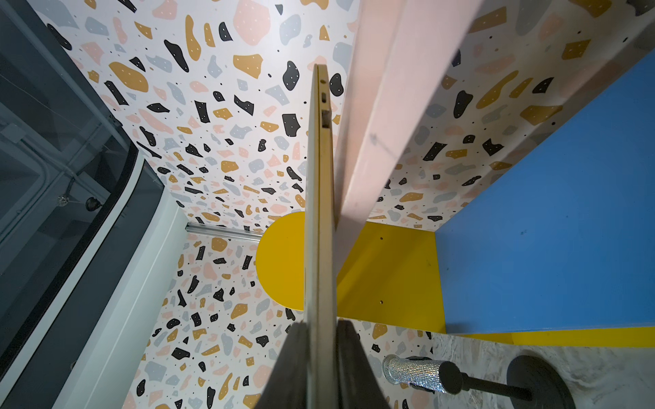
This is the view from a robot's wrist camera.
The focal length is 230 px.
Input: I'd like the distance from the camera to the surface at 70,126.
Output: Around 179.1 cm.
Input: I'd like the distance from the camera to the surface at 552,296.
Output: Around 26.0 cm.
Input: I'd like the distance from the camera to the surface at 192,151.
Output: Around 59.6 cm.
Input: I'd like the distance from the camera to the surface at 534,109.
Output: Around 38.4 cm.
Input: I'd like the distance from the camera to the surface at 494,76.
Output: Around 35.2 cm.
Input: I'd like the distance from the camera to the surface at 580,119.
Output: Around 25.3 cm.
